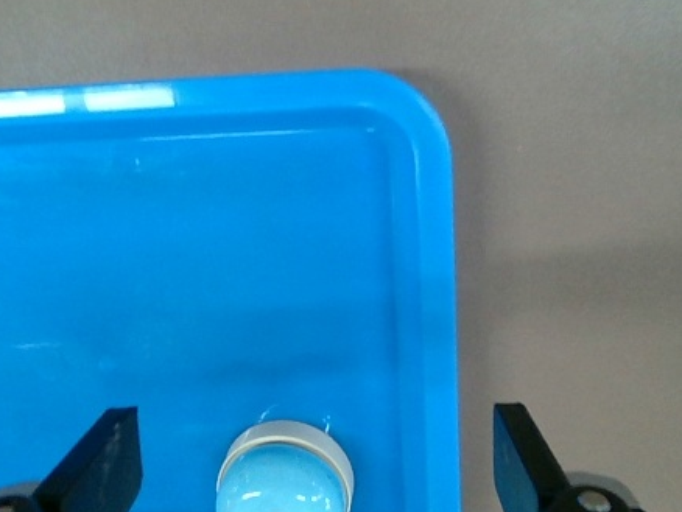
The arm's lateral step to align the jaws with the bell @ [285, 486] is 1.8 centimetres to the left.
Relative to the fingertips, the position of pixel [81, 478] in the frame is lower.
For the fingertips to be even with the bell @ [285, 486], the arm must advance 8.5 centimetres.
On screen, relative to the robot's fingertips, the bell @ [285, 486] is lower.
